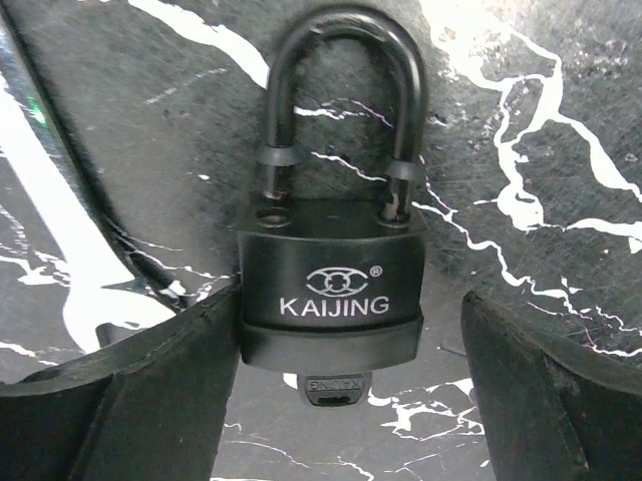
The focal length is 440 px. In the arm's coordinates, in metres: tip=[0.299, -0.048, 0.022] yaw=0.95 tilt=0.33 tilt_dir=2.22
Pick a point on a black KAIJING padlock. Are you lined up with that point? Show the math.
Black KAIJING padlock: at (333, 253)
Where the gripper would land: (352, 296)
Error right in the picture ≈ -0.007 m
Error up in the picture ≈ 0.033 m
Picture right, in the arm's axes = (cos(yaw), sin(yaw)) = (cos(0.95), sin(0.95)) = (0.582, 0.813)
Picture up, in the arm's axes = (-sin(yaw), cos(yaw)) = (-0.813, 0.582)
Move = error right × picture right + error up × picture up = -0.007 × (0.582, 0.813) + 0.033 × (-0.813, 0.582) = (-0.031, 0.014) m
New position = tip + move = (0.299, -0.048) + (-0.031, 0.014) = (0.268, -0.034) m
Length of the move = √((-0.031)² + 0.014²) = 0.034 m
Lined up (within 0.02 m)? 0.034 ≥ 0.02, so no
